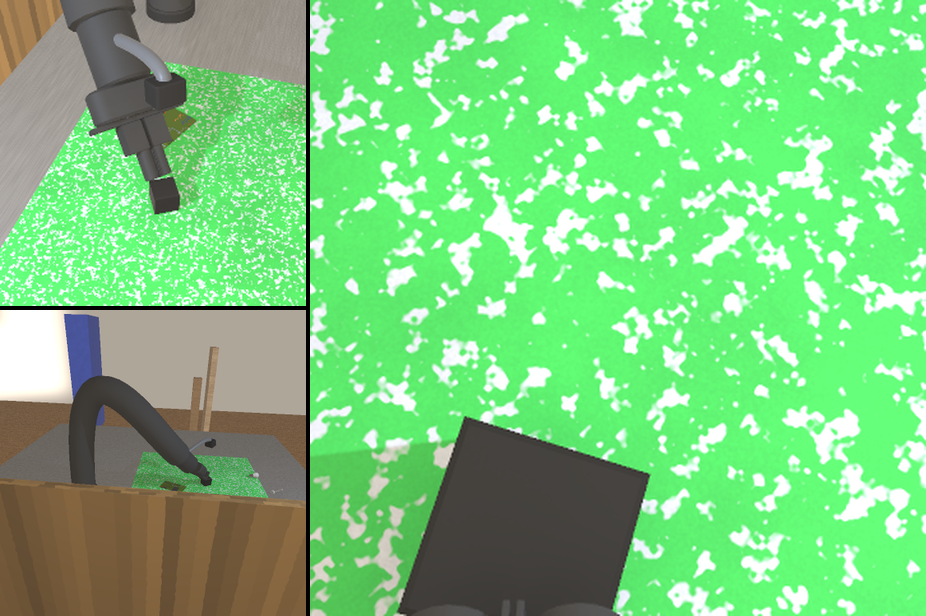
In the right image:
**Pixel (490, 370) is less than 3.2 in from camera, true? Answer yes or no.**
no

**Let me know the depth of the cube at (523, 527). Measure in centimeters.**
~12 cm

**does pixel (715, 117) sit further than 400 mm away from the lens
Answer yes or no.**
no

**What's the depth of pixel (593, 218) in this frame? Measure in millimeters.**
~163 mm

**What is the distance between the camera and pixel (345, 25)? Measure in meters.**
~0.17 m

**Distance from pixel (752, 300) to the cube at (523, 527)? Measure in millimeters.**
~68 mm

